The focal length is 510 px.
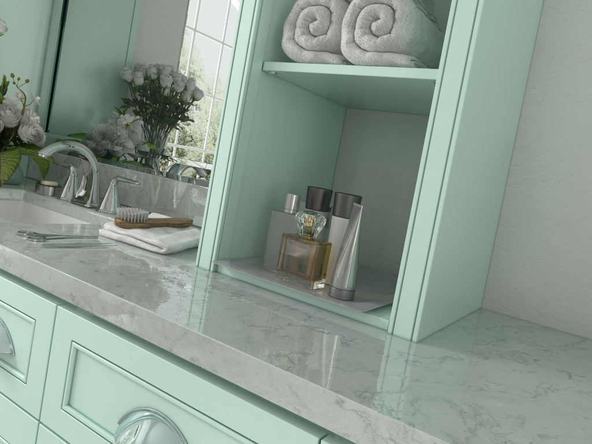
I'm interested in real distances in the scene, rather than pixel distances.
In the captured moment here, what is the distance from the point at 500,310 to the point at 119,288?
2.74ft

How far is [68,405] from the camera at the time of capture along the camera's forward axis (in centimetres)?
86

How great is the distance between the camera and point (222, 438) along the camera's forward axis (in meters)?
0.68

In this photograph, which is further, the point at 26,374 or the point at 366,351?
the point at 26,374

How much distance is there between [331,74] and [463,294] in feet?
1.68

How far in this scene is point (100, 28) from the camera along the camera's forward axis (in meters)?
2.02

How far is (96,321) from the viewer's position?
843 millimetres

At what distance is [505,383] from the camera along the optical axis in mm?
713

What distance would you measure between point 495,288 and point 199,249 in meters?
0.68

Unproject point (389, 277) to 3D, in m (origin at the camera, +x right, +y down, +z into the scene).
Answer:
(0.23, 0.19, 1.26)

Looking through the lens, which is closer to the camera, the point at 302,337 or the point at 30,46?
the point at 302,337

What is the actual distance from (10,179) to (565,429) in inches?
74.6

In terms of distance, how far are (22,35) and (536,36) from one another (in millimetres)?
1945

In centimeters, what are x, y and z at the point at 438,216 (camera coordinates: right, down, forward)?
(23, 3, 82)

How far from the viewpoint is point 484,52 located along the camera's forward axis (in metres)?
0.85

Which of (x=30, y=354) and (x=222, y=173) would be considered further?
(x=222, y=173)

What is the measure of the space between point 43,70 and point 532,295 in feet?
6.79

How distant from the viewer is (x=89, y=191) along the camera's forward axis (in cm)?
168

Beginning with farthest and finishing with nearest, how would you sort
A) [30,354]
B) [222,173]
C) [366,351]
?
[222,173], [30,354], [366,351]

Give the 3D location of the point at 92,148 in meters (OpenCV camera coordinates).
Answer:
(-0.79, -0.20, 1.98)

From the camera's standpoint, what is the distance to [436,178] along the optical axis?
0.82 metres

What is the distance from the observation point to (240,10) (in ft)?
3.49

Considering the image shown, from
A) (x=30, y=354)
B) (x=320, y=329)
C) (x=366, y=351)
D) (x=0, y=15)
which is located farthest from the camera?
(x=0, y=15)
